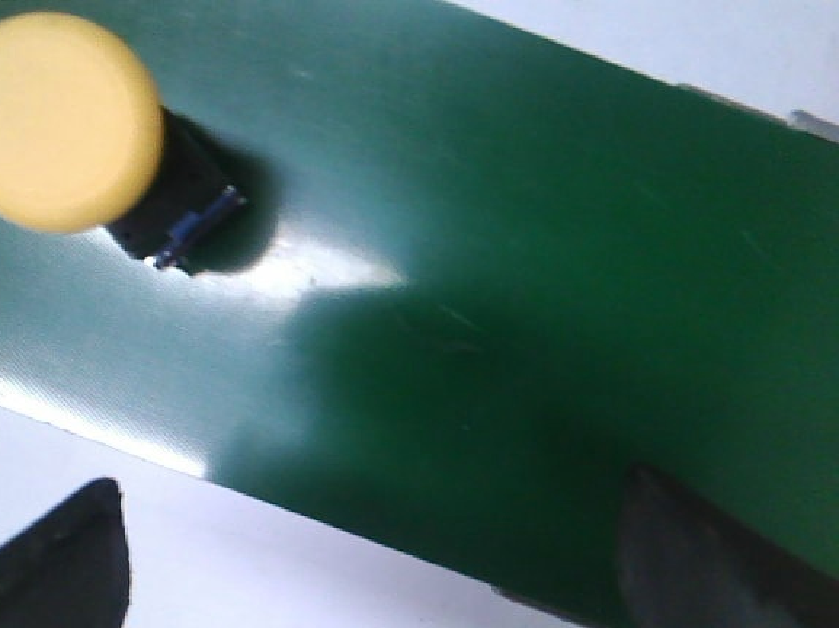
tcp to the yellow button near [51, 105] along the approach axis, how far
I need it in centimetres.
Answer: 4.6
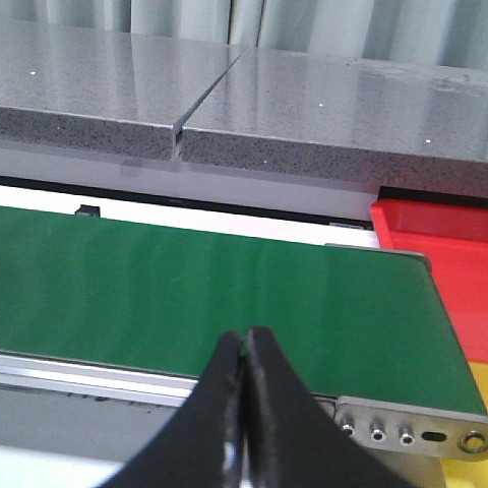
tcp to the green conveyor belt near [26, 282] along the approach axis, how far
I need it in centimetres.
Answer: 18.4
